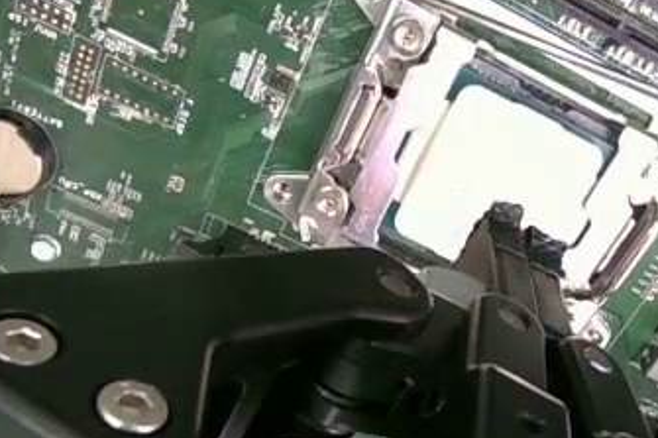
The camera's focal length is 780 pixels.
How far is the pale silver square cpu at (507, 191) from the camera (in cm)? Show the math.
Real size ≈ 4.3 cm
Edge pixels: (423, 153), (582, 226)
Apparent size = √((582 - 423)² + (226 - 153)²) = 175 px
Depth = focal length · real size / apparent size = 780 · 4.3 / 175 = 19.2 cm
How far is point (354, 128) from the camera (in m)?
0.185
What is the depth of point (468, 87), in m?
0.178
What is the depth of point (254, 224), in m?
0.207
